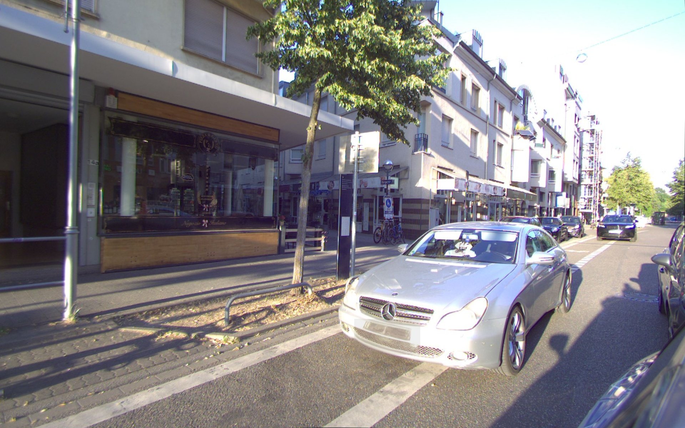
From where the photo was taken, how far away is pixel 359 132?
273 inches

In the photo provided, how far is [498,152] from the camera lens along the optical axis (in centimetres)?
2575

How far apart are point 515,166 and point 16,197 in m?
30.0

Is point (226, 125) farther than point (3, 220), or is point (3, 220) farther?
point (3, 220)

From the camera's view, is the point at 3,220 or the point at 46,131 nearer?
the point at 46,131

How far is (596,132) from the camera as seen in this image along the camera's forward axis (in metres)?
57.9

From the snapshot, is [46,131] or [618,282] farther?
[46,131]

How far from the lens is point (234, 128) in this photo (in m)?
9.42

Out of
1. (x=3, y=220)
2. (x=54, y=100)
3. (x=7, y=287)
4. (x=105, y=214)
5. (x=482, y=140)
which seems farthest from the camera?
(x=482, y=140)

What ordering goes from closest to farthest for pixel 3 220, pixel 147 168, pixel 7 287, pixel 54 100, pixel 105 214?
pixel 7 287 → pixel 54 100 → pixel 105 214 → pixel 3 220 → pixel 147 168

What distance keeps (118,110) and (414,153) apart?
13.5 metres

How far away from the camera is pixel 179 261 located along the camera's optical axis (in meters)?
8.32

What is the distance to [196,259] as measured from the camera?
8654 mm

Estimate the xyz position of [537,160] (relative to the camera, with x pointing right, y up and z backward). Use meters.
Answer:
(19.62, 4.69, -34.87)

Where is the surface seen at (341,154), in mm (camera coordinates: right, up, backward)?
(72, 1088, -7237)

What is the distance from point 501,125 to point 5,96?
2645cm

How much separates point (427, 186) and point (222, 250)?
1144cm

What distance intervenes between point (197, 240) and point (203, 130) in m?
2.74

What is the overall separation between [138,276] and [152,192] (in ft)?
48.7

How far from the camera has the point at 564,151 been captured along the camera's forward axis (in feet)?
145

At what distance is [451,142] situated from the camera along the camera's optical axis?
19.9m

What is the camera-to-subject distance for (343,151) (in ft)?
23.7

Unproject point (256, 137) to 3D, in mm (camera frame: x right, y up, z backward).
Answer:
(-2258, 1934, -9829)
